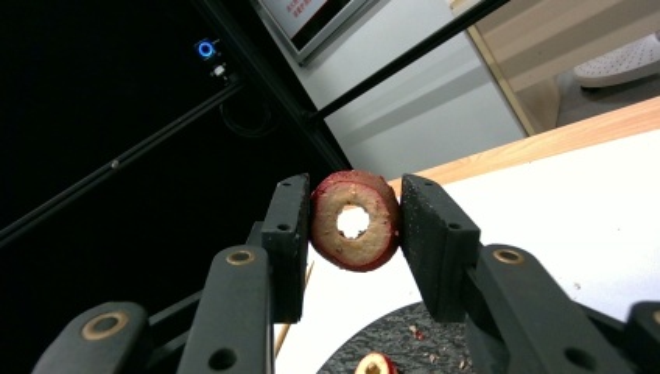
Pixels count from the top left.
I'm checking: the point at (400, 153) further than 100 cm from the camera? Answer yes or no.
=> Yes
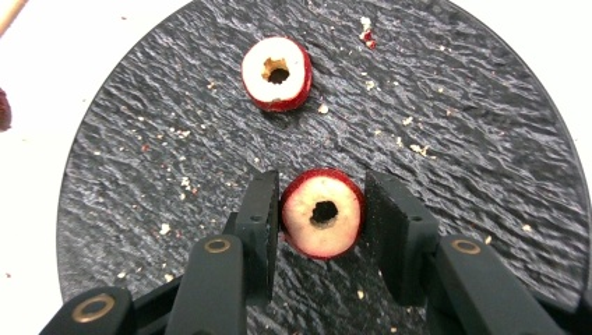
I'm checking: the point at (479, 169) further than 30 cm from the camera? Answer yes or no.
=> No
